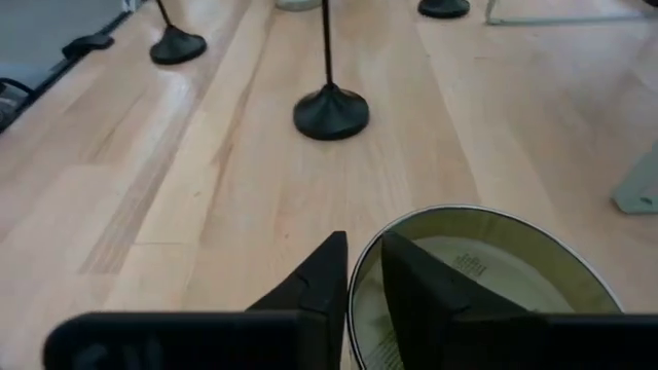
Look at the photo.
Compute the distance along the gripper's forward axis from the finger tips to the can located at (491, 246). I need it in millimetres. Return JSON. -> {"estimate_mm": 11}
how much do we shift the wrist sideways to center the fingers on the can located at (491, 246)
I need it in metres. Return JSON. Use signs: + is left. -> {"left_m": -0.048}
